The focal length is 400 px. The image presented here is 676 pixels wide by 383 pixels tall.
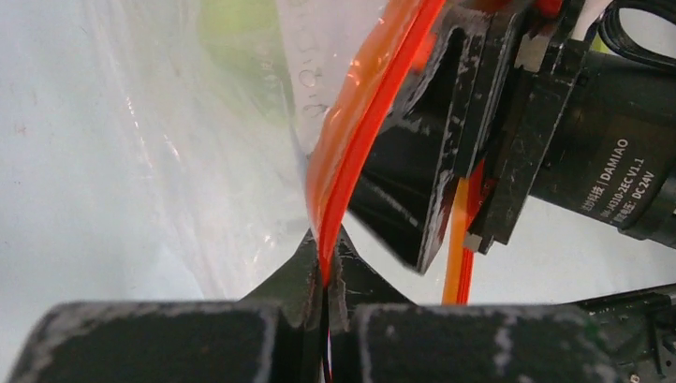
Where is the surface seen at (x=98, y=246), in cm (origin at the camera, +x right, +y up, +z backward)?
(-21.5, -5.0, -35.8)

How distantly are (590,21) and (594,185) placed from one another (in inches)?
2.12

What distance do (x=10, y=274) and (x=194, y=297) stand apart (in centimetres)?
15.7

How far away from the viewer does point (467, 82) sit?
114 millimetres

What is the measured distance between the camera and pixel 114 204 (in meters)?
0.361

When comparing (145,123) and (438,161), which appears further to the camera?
(145,123)

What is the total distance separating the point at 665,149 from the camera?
0.125 m

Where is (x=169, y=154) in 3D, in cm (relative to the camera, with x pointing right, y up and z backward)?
(-15.6, 3.5, -37.0)

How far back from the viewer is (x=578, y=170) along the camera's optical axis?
0.138 meters

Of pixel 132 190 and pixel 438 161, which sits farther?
pixel 132 190

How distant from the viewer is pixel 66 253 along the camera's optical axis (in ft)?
1.160

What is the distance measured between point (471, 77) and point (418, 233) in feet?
0.215

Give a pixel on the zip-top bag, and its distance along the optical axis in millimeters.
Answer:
[204, 144], 375 millimeters

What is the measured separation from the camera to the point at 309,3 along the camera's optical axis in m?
0.391

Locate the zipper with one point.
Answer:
(373, 97)

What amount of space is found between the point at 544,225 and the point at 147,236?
0.400 meters

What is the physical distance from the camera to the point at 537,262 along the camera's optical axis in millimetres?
430

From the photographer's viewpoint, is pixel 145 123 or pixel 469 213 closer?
pixel 469 213

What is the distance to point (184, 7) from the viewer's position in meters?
0.373
